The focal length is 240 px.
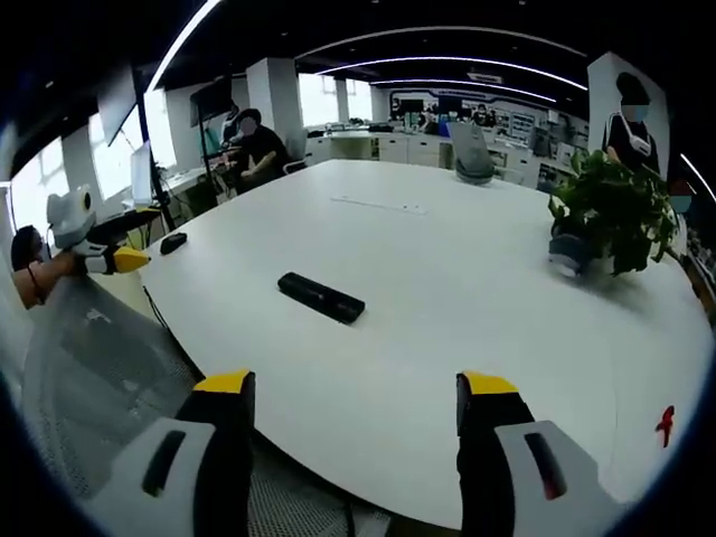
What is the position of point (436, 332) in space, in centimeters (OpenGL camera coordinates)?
(10.9, -8.5, -29.4)

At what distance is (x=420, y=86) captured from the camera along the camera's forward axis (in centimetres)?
466.8

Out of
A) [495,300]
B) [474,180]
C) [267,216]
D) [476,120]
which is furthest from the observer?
[476,120]

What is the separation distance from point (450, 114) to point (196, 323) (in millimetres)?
5730

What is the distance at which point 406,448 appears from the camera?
0.587ft

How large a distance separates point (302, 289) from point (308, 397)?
6.82 inches

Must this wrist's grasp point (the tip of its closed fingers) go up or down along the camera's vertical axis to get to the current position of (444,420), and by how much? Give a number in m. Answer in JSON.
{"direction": "down", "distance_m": 0.103}

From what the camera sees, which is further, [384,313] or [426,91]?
[426,91]

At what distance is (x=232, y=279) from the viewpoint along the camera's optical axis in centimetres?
42.2

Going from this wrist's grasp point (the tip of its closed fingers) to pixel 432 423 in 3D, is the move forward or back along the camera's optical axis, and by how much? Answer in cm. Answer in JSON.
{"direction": "forward", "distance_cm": 7.0}

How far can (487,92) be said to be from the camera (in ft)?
11.97

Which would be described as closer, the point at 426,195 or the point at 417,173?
the point at 426,195

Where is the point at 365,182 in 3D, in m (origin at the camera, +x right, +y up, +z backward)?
(0.037, 0.324, -0.844)

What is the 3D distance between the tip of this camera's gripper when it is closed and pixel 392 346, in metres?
0.17

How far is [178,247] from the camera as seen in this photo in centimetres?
56.7

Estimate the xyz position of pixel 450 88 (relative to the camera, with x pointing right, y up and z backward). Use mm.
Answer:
(2365, 4500, -4247)

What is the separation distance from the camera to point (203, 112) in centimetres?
135.2

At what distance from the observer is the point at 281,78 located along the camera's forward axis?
334.0 cm

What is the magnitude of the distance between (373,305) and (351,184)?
61.8 cm

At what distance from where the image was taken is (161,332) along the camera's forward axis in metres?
0.30

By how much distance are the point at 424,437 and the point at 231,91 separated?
2.30 meters

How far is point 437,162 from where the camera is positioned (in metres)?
2.48

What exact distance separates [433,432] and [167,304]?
1.665ft

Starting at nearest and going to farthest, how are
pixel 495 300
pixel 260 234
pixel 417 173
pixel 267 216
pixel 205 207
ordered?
pixel 495 300 → pixel 260 234 → pixel 267 216 → pixel 417 173 → pixel 205 207

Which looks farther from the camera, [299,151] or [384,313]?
[299,151]

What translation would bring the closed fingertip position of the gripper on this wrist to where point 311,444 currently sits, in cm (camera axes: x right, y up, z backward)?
(-5.6, -12.3, -6.0)

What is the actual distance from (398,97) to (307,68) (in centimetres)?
249.0
